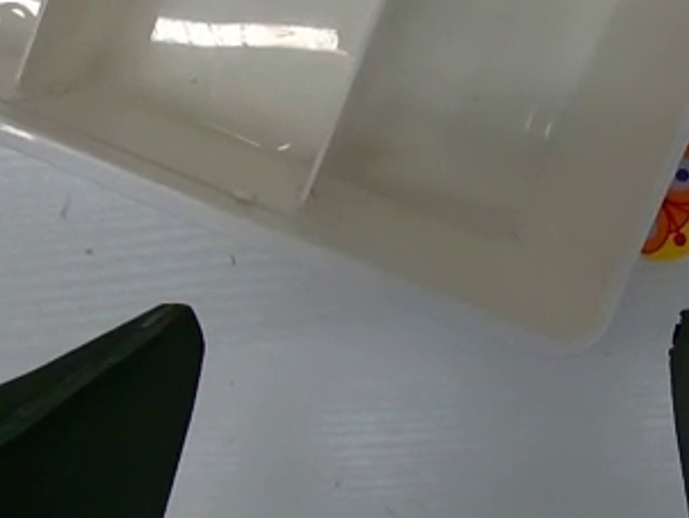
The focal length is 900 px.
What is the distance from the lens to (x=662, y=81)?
0.851ft

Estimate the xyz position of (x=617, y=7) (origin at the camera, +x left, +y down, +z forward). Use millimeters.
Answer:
(-98, -91, 312)

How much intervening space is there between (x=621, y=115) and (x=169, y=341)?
202 mm

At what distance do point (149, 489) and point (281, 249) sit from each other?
0.116 meters

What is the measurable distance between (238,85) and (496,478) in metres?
0.180

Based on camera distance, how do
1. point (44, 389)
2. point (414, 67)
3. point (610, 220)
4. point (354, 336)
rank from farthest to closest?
point (354, 336) → point (414, 67) → point (610, 220) → point (44, 389)

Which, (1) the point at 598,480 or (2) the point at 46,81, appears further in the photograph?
(1) the point at 598,480

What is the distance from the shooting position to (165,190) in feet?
0.793

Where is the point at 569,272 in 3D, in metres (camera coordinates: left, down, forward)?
(-0.074, 0.004, 0.287)

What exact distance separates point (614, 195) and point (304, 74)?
0.389ft

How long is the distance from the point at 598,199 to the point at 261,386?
147mm

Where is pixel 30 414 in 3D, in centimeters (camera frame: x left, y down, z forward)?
(3.4, 1.7, 10.3)

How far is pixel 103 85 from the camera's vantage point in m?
0.320

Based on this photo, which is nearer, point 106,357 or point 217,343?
point 106,357

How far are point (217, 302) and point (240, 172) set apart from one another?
0.224ft

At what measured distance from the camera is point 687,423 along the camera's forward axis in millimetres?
130

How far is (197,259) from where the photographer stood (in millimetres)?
339

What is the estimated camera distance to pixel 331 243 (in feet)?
0.815

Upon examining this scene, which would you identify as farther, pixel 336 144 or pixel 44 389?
pixel 336 144

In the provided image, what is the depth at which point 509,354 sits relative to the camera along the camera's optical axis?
342mm

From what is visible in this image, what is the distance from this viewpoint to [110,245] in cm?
33.9

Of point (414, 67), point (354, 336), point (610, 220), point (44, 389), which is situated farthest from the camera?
point (354, 336)

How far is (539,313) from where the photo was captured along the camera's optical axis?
26.7cm
